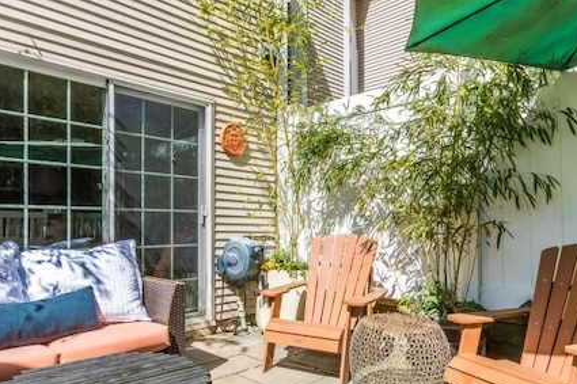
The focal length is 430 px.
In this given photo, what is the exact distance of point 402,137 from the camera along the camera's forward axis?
347 centimetres

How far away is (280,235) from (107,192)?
1.83 m

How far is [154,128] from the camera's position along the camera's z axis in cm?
359

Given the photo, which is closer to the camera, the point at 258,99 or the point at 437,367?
the point at 437,367

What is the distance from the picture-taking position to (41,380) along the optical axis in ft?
5.06

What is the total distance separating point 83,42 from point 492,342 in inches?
142

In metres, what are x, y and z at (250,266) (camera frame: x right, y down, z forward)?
(-0.34, 0.67, 3.79)

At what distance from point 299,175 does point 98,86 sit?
1880mm

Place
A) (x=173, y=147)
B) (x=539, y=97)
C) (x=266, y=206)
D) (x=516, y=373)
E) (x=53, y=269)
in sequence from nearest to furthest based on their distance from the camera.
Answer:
(x=516, y=373)
(x=53, y=269)
(x=539, y=97)
(x=173, y=147)
(x=266, y=206)

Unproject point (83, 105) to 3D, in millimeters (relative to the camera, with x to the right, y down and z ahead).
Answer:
(-1506, -631, 3173)

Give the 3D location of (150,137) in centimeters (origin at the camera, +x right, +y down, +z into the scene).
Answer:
(-114, -44, 355)

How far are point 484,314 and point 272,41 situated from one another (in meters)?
3.17

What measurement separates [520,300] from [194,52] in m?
3.27

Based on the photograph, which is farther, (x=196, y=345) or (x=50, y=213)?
(x=196, y=345)

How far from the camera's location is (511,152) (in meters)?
3.00

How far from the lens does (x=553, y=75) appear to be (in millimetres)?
2970

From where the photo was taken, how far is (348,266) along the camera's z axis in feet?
10.3

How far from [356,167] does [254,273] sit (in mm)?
1324

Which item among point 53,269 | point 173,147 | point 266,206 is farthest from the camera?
point 266,206

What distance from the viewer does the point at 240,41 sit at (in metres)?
4.22

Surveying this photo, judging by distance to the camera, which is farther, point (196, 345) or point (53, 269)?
point (196, 345)

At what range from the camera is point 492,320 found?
2247 mm

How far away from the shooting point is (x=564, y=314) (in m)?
2.28
